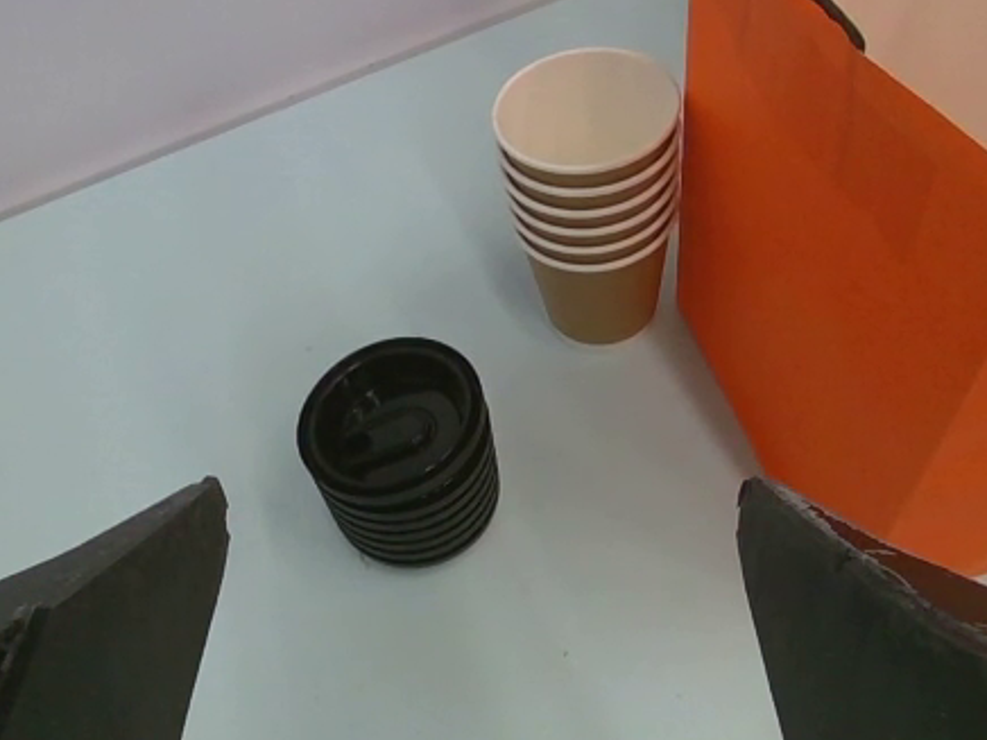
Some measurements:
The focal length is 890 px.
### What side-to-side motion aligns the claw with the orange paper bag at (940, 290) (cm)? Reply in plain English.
Taken left-right from the claw, the orange paper bag at (940, 290) is located 13.2 cm right.

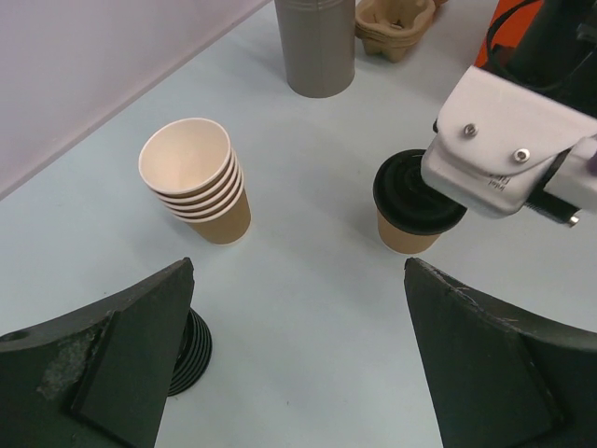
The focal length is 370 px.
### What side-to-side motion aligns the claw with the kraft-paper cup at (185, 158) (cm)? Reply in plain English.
Taken left-right from the claw, the kraft-paper cup at (185, 158) is located 12.0 cm left.

